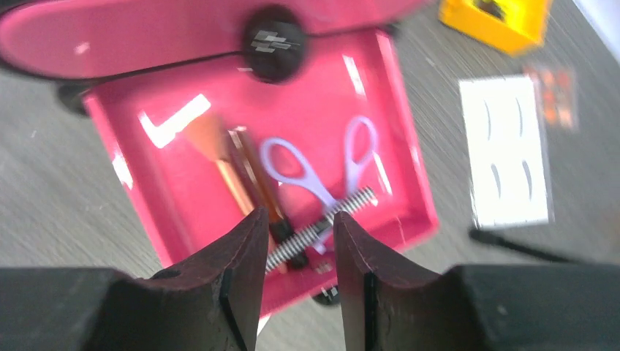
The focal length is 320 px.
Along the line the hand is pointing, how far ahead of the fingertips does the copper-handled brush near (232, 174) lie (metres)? Something like 0.047 m.
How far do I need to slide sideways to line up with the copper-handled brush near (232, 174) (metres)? Probably 0.042 m to the left.
